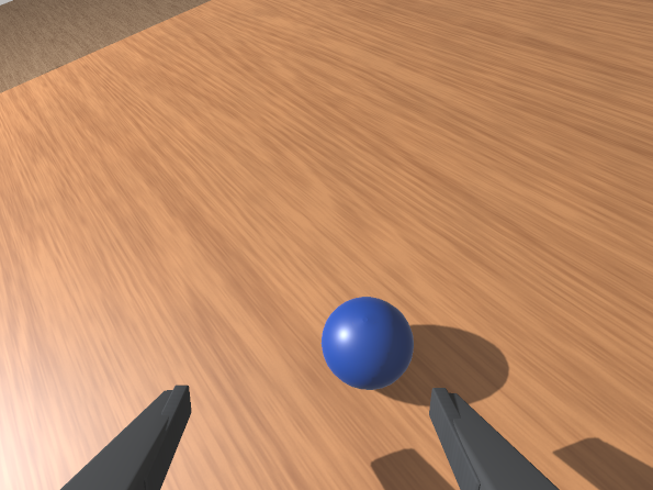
Question: To aim at point column 486, row 115, where should the TCP go, across and up or down? Answer in a sentence.
Answer: Move 0.138m to the right and 0.103m up to align with point column 486, row 115.

Question: Could you tell me the side and height adjustment to line the gripper up with the ball? Answer in a sentence.
Answer: Jog 0.024m to the right and 0.010m up.

Question: Is point column 615, row 202 within a radius of 0.13m around the gripper fingertips?
Answer: Nope.

Question: Is point column 421, row 369 found on the right side of the jaws from the camera's view?
Answer: Yep.

Question: In gripper-forward terms, how far away is the ball from the tips? Tell me briefly.
Answer: 0.024m from the fingertips.

Question: Distance from the jaw tips to point column 421, row 369 along the approach axis? Tell me briefly.
Answer: Around 0.047m forward.

Question: Please report the distance between the lens and point column 486, row 115. Answer in a sentence.
Answer: It's about 0.314m away.

